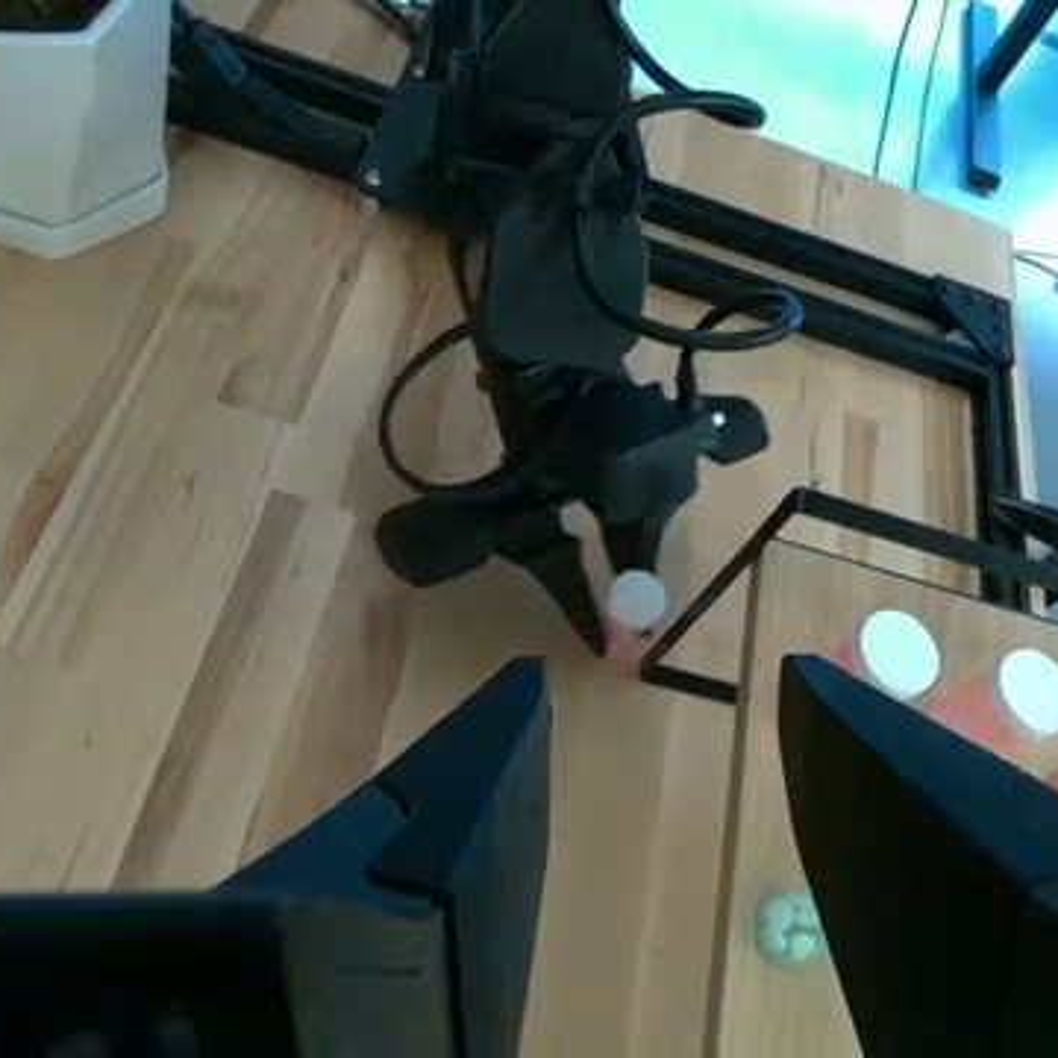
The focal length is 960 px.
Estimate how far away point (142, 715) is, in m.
0.414
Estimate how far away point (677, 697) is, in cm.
49.1
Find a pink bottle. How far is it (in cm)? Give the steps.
Position in the image: (1012, 706)
Edge pixels: (985, 673), (1025, 742)
Size in the image = √((1025 - 985)² + (742 - 673)²) = 80 px
True size ≈ 2.4 cm
Depth = focal length · true size / size in the image = 960 · 2.4 / 80 = 28.8 cm
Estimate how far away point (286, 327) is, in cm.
52.8
